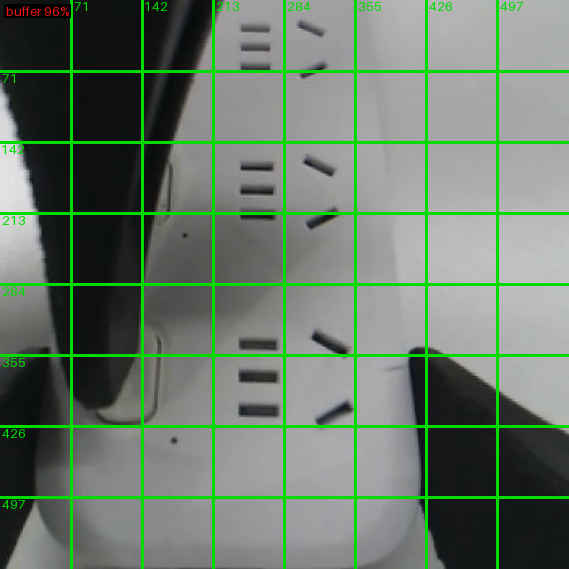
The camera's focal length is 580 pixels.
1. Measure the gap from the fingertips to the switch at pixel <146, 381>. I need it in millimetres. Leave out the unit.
21
